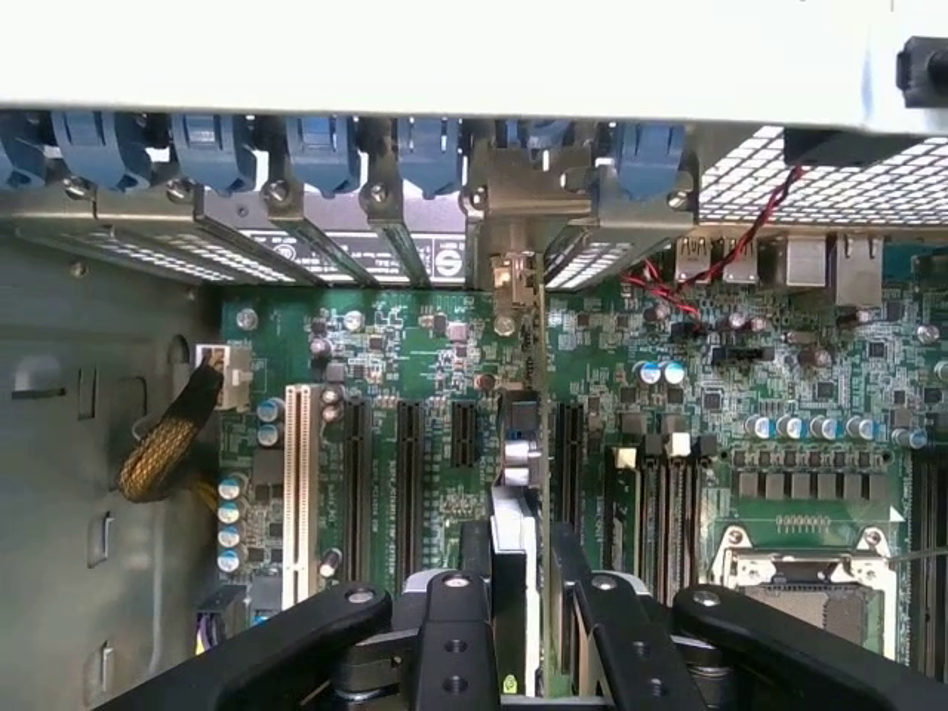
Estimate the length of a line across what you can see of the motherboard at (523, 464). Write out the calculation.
Physical size ≈ 27.4 cm
Opposite edges: (220, 461), (911, 469)
Size in the image = √((911 − 220)² + (469 − 461)²) = 691 px
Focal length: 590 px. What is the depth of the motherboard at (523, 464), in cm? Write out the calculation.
Distance = focal length × physical size ÷ size in the image = 590 × 27.4 ÷ 691 = 23.4 cm
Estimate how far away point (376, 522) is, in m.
0.226
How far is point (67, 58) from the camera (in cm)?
7.5
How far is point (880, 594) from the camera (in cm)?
22.9
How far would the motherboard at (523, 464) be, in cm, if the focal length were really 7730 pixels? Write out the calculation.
Distance = focal length × physical size ÷ size in the image = 7730 × 27.4 ÷ 691 = 306.5 cm
